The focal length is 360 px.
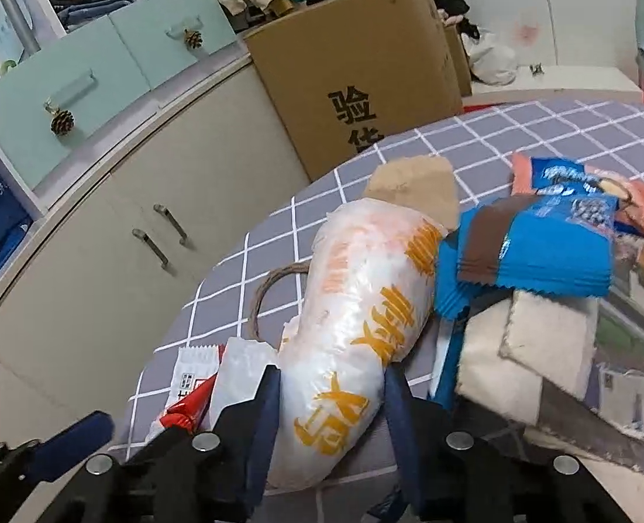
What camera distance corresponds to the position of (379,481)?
0.373 feet

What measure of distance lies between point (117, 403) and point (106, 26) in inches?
31.98

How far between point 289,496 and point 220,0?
1.171 metres

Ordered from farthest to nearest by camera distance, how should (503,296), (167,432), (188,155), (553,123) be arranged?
(188,155) > (553,123) > (167,432) > (503,296)

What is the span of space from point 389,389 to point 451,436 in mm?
34

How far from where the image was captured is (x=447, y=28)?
933 millimetres

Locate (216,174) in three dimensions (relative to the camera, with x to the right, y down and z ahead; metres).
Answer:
(-0.247, -0.206, 0.803)

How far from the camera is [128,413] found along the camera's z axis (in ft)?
0.614

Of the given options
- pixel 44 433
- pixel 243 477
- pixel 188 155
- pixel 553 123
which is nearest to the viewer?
pixel 243 477

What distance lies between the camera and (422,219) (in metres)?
0.146

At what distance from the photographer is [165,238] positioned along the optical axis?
68.9 centimetres

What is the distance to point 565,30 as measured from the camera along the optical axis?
935 mm

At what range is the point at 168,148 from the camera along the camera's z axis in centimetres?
68.2

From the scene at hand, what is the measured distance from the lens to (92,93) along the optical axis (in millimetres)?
596

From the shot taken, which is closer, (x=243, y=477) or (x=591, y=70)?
(x=243, y=477)

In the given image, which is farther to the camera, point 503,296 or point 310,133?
point 310,133

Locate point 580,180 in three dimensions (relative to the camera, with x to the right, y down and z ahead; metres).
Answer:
(0.141, -0.047, 0.157)

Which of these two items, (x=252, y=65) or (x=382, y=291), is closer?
(x=382, y=291)

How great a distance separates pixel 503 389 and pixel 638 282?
0.079m

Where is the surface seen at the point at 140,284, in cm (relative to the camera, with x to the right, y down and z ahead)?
(-35.3, 3.9, 63.6)

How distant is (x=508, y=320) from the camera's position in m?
0.090

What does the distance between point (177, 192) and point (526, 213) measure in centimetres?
72.3

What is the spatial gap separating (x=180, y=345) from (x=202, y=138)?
0.665 m
